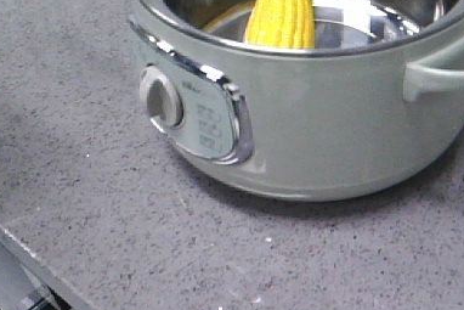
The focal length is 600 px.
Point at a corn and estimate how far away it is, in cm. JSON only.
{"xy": [283, 13], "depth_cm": 41.9}
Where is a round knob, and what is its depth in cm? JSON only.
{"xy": [158, 94], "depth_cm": 36.8}
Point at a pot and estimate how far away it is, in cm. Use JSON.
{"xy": [339, 118], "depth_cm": 34.7}
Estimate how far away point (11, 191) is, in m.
0.443
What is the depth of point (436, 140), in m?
0.398
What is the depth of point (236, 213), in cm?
42.4
